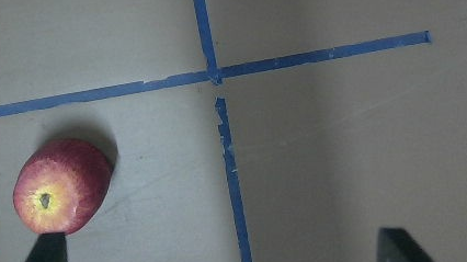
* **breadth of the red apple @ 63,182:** 8cm
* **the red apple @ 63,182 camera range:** 40cm
